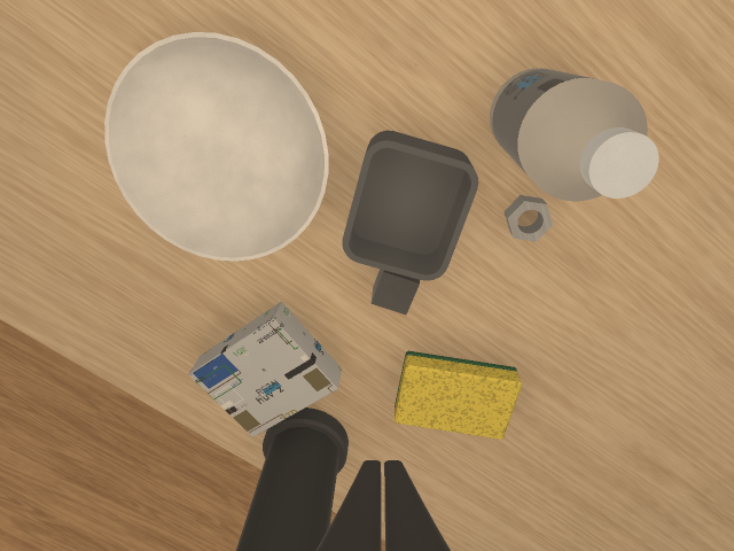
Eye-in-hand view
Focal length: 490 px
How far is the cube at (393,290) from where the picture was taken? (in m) 0.416 metres
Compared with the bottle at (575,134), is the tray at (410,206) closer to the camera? no
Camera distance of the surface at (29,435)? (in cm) 59.0 centimetres
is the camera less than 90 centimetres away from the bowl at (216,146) yes
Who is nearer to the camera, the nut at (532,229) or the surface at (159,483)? the nut at (532,229)
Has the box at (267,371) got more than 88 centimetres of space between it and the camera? no
